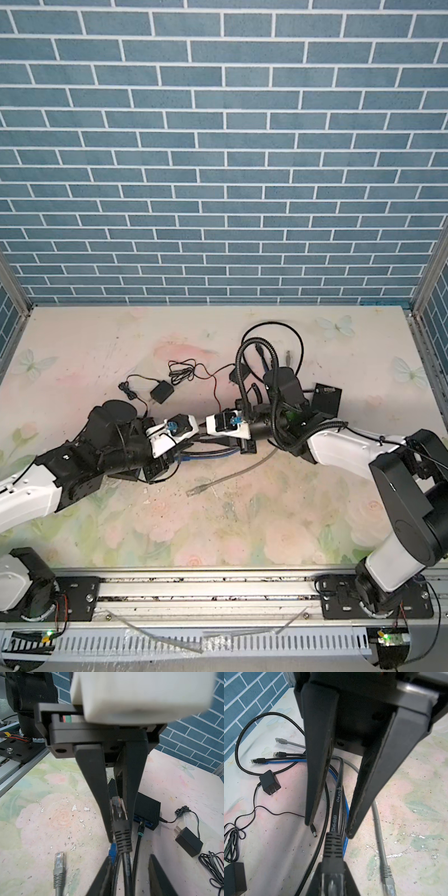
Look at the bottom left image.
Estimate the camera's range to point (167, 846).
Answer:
It's about 264 mm away.
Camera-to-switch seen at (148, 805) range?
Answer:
About 295 mm from the camera.
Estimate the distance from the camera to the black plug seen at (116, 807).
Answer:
103 mm, roughly.
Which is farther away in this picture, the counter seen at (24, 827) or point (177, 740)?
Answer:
Point (177, 740), by depth.
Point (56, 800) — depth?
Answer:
Somewhere near 278 mm.
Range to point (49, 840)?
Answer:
The camera is 223 mm from point (49, 840).
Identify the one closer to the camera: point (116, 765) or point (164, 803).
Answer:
Point (116, 765) is in front.
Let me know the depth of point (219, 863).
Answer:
It's roughly 265 mm from the lens.
